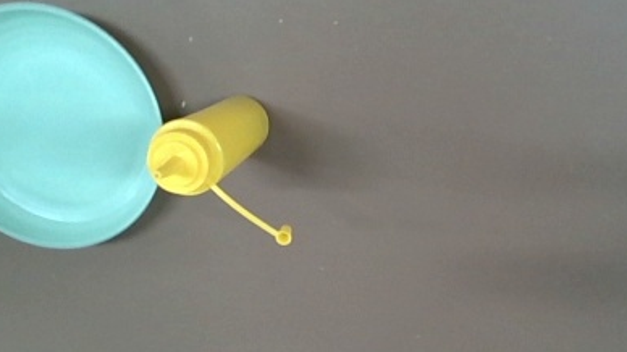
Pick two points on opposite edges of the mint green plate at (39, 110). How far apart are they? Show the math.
Physical size ≈ 19.8 cm
Edges: (29, 243), (52, 7)
Size in pixels = √((52 − 29)² + (243 − 7)²) = 237 px
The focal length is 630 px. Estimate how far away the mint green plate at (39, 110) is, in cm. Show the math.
Distance = focal length × physical size ÷ size in pixels = 630 × 19.8 ÷ 237 = 52.6 cm
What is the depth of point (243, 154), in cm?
43.8
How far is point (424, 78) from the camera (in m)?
0.495
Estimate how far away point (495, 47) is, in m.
0.485
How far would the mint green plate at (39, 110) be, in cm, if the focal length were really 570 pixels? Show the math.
Distance = focal length × physical size ÷ size in pixels = 570 × 19.8 ÷ 237 = 47.6 cm
